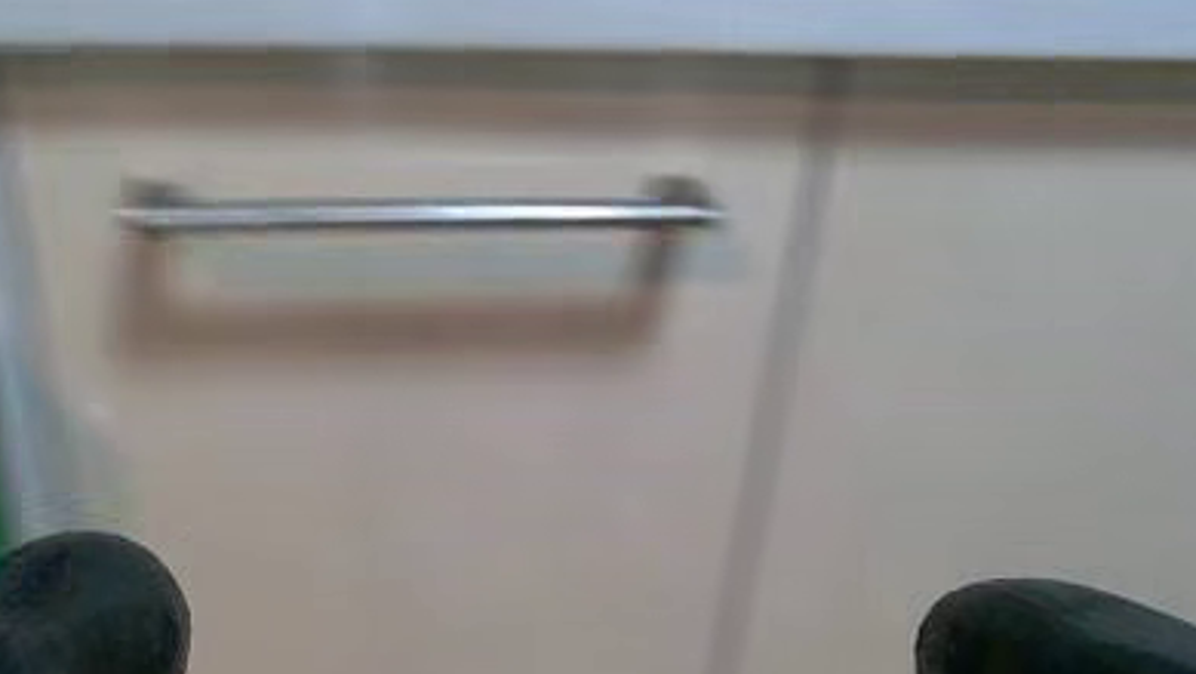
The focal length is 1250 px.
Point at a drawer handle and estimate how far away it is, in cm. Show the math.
Position in the image: (681, 201)
Opposite edges: (118, 209), (717, 205)
Size in the image = √((717 − 118)² + (209 − 205)²) = 599 px
Actual size ≈ 20.9 cm
Distance = focal length × actual size / size in the image = 1250 × 20.9 / 599 = 43.6 cm
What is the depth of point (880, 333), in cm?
49.5
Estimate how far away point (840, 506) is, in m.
0.54
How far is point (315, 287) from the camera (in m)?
0.45
